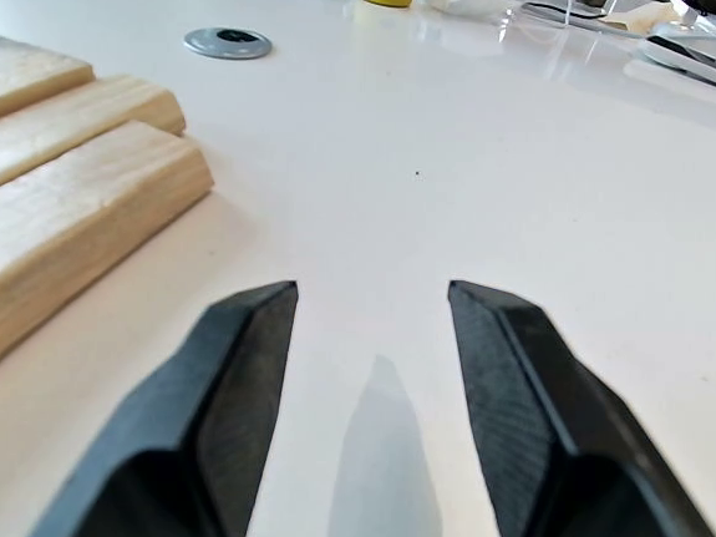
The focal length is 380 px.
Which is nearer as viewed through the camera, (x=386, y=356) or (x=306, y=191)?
(x=386, y=356)

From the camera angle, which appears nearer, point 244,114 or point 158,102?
point 158,102

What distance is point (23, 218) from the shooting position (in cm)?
10.9

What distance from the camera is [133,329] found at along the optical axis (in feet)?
0.366

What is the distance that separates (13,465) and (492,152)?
0.775 ft

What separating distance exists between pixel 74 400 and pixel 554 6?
761 mm

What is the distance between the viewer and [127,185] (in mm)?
126

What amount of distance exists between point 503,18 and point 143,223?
0.559m

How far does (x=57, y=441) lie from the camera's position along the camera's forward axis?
8.7cm

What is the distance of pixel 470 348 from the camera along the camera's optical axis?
3.38 inches

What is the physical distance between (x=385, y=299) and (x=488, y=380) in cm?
6.5

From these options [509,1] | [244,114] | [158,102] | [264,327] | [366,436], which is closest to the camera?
[264,327]

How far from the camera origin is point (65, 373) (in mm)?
100

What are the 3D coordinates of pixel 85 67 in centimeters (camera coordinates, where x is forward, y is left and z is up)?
(16.9, 12.0, 8.8)

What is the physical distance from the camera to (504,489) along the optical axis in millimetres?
65

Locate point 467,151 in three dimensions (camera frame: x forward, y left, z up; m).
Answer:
(0.219, -0.063, 0.067)

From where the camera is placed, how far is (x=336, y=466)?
0.093 metres

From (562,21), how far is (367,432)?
670 mm

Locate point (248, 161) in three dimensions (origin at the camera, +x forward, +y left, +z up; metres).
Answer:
(0.181, 0.052, 0.051)

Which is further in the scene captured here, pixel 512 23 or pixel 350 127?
pixel 512 23

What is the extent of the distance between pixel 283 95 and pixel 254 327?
8.08 inches

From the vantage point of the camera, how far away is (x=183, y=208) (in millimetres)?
147

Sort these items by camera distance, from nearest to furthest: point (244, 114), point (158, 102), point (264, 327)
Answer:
point (264, 327), point (158, 102), point (244, 114)
